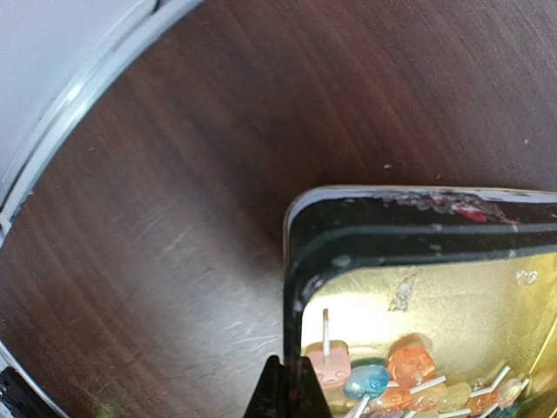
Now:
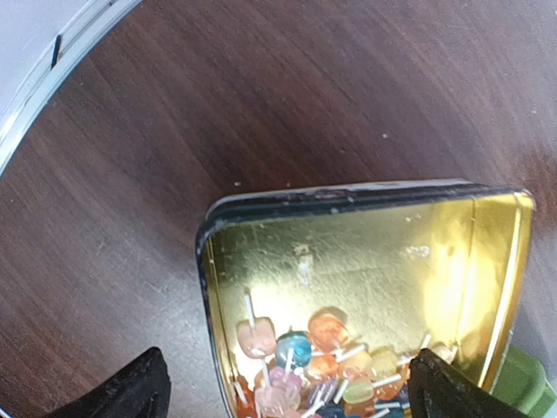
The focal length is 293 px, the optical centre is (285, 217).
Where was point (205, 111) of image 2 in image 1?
[360, 77]
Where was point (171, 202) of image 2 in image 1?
[308, 175]
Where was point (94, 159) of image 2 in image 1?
[214, 110]
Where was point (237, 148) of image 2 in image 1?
[392, 125]
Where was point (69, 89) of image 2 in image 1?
[188, 26]
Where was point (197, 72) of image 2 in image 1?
[353, 34]
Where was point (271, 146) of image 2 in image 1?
[426, 131]
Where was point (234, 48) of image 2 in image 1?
[392, 17]
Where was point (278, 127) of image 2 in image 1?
[435, 111]
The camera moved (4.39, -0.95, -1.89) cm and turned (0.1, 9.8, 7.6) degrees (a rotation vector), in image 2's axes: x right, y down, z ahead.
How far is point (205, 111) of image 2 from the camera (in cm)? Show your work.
Same point in image 1: (360, 77)
Lens distortion: too large to triangulate
Depth ≈ 13.5 cm
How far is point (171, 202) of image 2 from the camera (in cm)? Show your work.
Same point in image 1: (308, 175)
Lens distortion: too large to triangulate
Depth ≈ 14.0 cm
